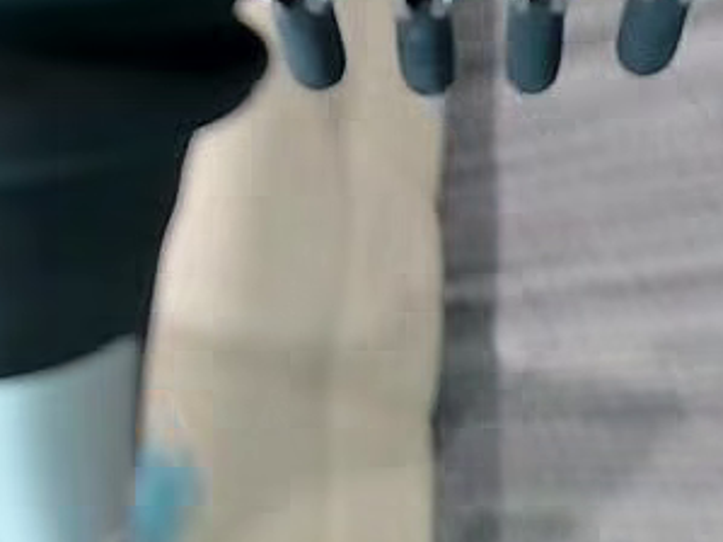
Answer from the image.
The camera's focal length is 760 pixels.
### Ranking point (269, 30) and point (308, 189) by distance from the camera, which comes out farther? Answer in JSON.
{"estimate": "point (308, 189)"}

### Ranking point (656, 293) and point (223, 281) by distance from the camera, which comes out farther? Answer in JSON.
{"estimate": "point (656, 293)"}

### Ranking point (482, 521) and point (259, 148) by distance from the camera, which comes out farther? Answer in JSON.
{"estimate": "point (482, 521)"}

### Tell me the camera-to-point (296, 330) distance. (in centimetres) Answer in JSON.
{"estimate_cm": 51.4}

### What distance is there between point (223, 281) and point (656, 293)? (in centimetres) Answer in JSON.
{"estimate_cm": 37.0}

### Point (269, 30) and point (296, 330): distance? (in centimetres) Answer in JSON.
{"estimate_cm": 20.3}

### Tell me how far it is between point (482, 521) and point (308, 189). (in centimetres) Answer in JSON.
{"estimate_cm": 32.7}

